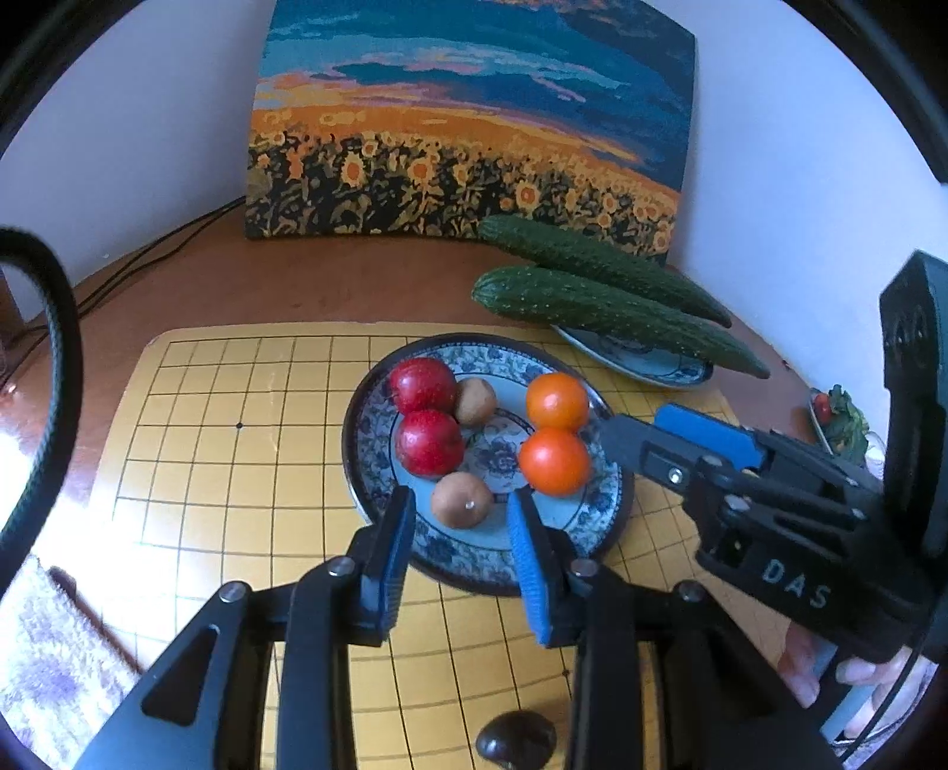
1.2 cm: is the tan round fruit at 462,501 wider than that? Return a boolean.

True

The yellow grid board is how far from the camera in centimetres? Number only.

13.4

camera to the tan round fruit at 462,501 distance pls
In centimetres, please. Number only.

13.8

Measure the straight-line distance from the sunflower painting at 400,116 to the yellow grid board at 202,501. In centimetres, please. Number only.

33.5

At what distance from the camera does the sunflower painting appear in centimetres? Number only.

25.0

